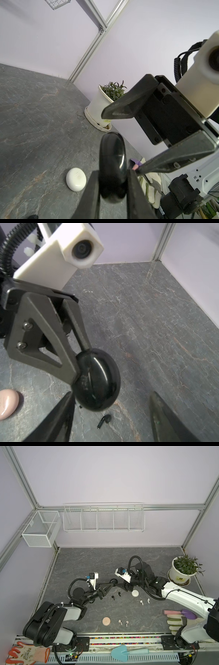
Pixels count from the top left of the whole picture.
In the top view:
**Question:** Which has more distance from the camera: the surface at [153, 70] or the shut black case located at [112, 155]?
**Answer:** the surface at [153, 70]

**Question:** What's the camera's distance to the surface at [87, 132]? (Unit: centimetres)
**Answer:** 49.4 cm

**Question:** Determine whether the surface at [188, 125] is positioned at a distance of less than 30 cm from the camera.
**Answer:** yes

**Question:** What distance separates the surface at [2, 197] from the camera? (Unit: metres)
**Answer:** 0.195 m

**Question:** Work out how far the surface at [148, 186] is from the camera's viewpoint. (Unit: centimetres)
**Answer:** 48.4 cm

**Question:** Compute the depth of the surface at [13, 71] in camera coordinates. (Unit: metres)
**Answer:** 0.461 m

